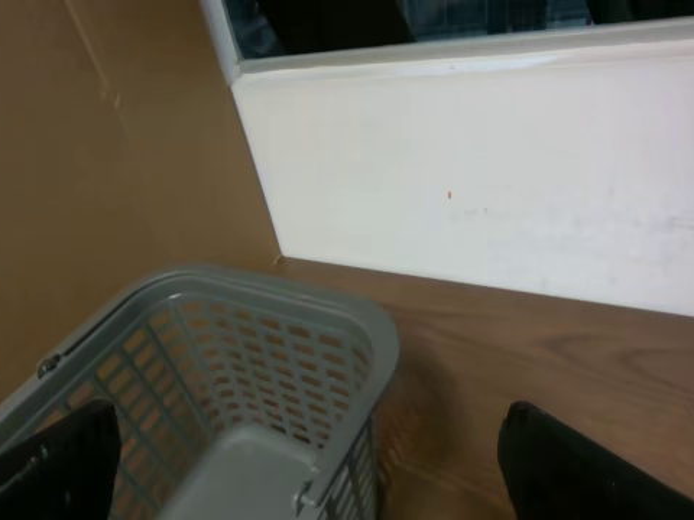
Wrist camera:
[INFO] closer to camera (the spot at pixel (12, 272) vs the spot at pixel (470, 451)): the spot at pixel (12, 272)
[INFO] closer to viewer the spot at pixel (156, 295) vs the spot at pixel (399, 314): the spot at pixel (156, 295)
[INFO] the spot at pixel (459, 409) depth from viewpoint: 620mm
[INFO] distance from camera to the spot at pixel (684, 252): 634mm
